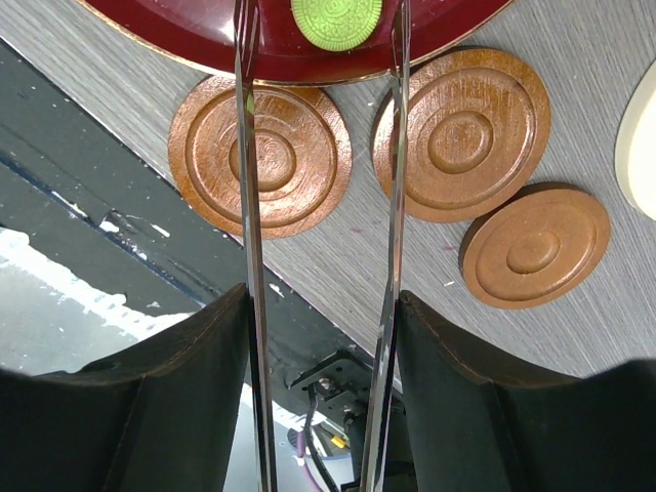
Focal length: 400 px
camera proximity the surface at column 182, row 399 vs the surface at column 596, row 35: The surface at column 182, row 399
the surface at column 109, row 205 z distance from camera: 10 inches
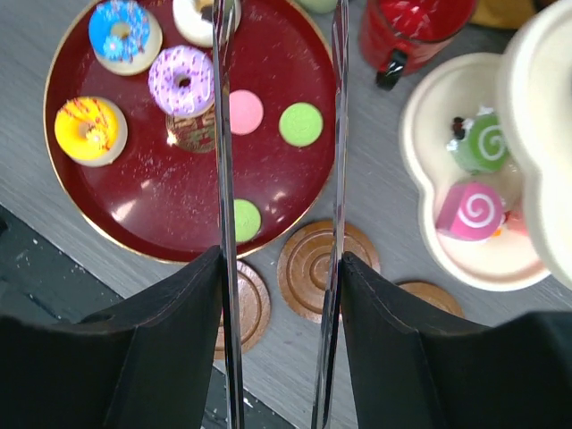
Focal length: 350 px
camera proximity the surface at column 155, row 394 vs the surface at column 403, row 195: The surface at column 155, row 394
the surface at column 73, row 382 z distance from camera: 2 inches
